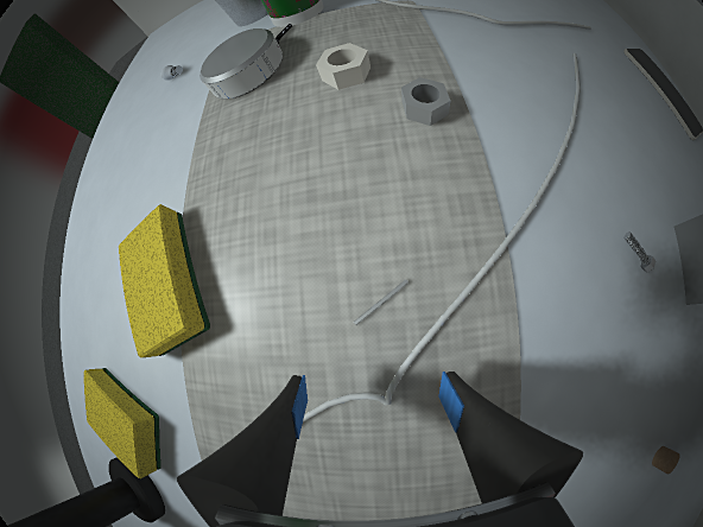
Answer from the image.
From the camera's viewpoint, the closer of pixel (90,254) and the bolt @ (640,254) is the bolt @ (640,254).
The nut @ (425,93) lies at roughly 17.2 cm from the camera.
The estimated depth of the can @ (241,63) from the camera is 18.2 cm.
